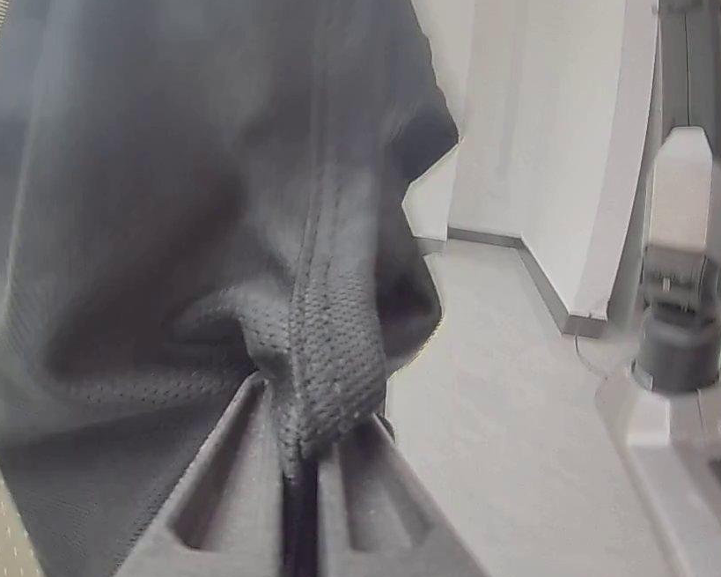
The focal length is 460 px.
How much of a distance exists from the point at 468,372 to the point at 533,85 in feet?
5.106

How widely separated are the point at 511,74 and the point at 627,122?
37.31 inches

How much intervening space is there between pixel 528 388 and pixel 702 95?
1.060m

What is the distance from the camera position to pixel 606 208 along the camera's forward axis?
145.8 cm

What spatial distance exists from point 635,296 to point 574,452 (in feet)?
2.874

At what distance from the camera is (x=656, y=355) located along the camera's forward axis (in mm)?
429

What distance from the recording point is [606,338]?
1.606 meters

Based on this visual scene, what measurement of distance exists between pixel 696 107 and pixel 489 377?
41.66 inches

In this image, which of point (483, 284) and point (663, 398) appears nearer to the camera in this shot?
point (663, 398)

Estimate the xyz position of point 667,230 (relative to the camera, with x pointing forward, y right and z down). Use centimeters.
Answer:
(40.1, 29.0, -3.7)

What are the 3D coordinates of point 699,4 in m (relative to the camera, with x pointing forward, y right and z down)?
(0.299, 0.305, -0.213)

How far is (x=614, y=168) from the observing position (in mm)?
1408

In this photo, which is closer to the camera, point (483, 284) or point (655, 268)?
point (655, 268)

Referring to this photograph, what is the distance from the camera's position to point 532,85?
211.7cm

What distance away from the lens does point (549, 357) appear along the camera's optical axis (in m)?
1.462

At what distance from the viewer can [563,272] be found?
5.586ft

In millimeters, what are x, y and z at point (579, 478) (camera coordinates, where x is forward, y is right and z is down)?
(965, 462, 422)

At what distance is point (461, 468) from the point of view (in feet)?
3.135

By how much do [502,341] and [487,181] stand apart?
110.8 centimetres

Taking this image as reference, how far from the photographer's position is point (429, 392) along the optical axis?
1222 millimetres
